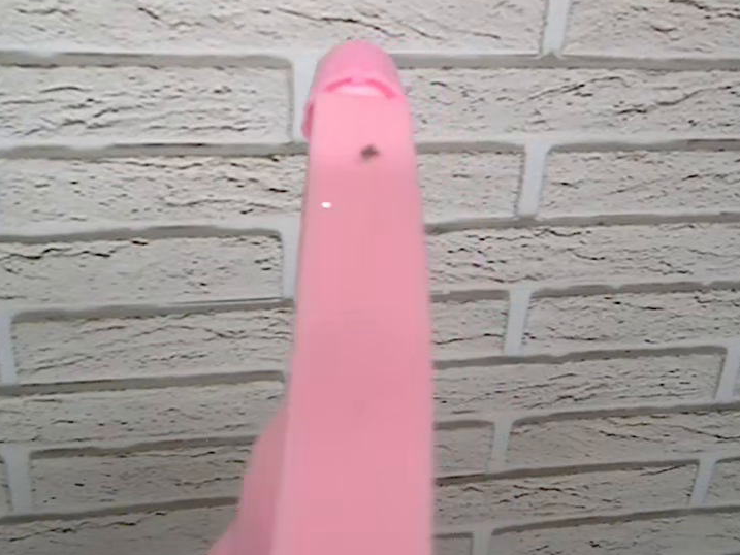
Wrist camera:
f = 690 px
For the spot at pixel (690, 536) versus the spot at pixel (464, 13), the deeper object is the spot at pixel (690, 536).
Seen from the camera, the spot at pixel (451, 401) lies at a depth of 48.8 cm.
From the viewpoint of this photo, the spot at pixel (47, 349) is 41.1 cm away.
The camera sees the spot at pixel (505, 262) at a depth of 45.2 cm.
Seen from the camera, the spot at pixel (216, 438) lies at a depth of 46.1 cm.
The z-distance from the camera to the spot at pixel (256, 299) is 42.6 cm.
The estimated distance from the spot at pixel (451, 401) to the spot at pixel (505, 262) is 10.0 cm.
